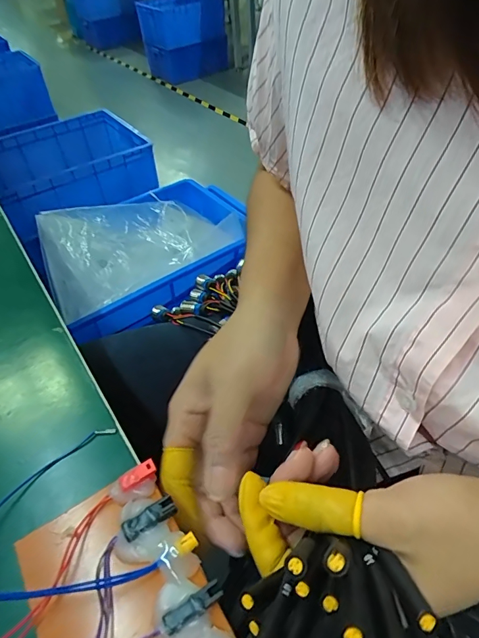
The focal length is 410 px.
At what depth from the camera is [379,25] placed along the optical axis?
0.18 m

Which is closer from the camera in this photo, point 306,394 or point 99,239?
point 306,394

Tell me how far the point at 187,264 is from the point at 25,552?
568 mm

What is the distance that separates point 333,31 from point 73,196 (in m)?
0.93

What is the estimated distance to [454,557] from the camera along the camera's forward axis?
172mm

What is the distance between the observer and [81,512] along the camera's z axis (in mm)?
207

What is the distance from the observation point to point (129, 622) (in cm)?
17.5

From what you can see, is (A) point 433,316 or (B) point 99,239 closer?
(A) point 433,316

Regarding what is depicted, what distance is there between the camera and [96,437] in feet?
0.82

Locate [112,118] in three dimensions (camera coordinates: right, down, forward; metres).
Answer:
(-0.404, -0.639, 1.303)

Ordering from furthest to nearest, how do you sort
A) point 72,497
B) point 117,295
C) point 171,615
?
point 117,295 > point 72,497 > point 171,615

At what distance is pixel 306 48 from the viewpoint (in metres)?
0.23

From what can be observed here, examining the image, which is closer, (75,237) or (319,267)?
(319,267)

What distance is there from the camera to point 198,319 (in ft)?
1.46

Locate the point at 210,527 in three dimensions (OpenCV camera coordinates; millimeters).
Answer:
(-17, 123, 242)

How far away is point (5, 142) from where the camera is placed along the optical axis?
1233 millimetres

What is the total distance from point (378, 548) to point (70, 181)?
1149 millimetres

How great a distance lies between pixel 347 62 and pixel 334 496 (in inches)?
8.53

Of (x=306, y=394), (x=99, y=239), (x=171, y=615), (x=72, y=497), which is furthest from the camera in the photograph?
(x=99, y=239)

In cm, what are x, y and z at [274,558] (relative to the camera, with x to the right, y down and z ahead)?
(1.7, 11.6, 19.8)

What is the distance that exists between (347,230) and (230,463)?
5.82 inches

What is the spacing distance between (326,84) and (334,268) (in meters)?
0.10

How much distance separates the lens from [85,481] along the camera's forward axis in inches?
9.18
